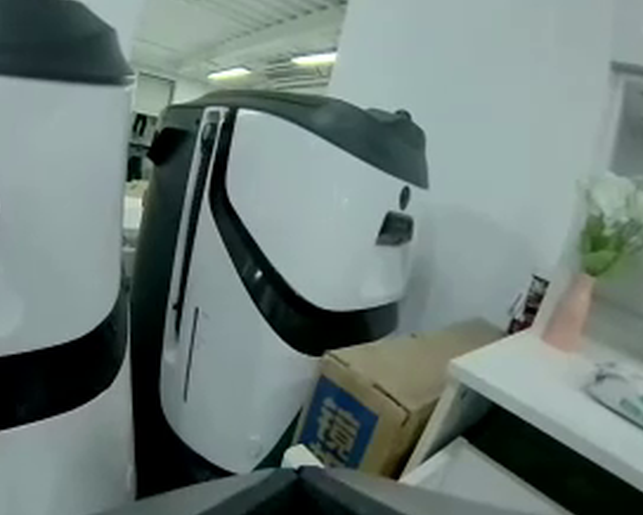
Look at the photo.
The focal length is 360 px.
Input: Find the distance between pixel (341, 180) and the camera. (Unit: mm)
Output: 634 mm.
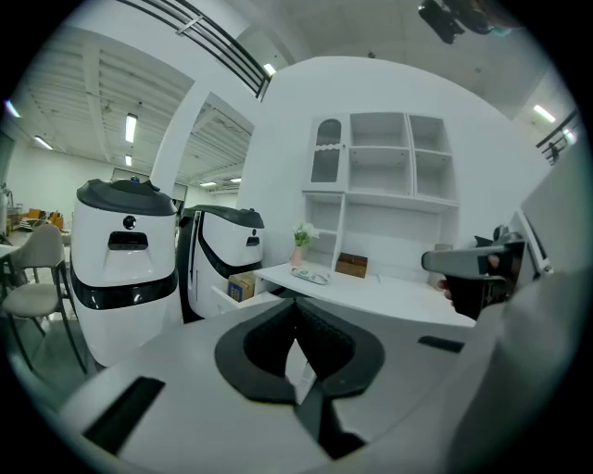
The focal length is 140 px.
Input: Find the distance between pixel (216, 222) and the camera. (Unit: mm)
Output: 856 mm.
